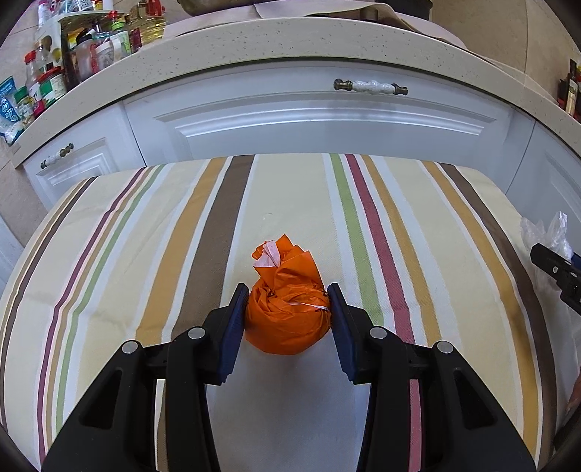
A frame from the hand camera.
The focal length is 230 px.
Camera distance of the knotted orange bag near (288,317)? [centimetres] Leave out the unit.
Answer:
8.9
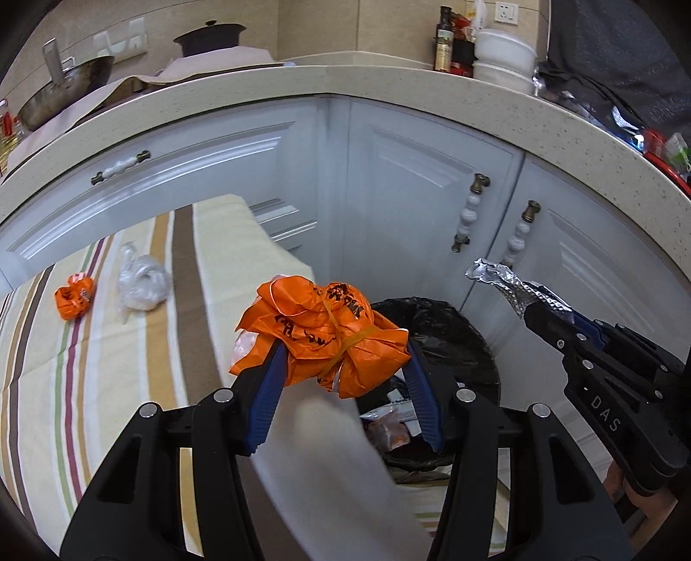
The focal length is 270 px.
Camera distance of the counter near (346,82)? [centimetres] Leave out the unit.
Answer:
37.3
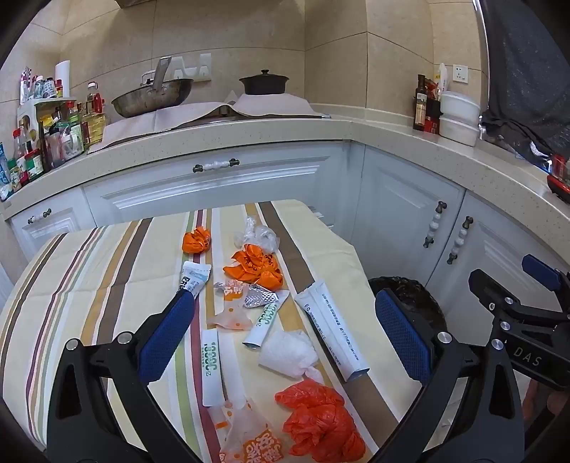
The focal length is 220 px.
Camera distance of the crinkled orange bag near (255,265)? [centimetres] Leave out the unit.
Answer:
29.0
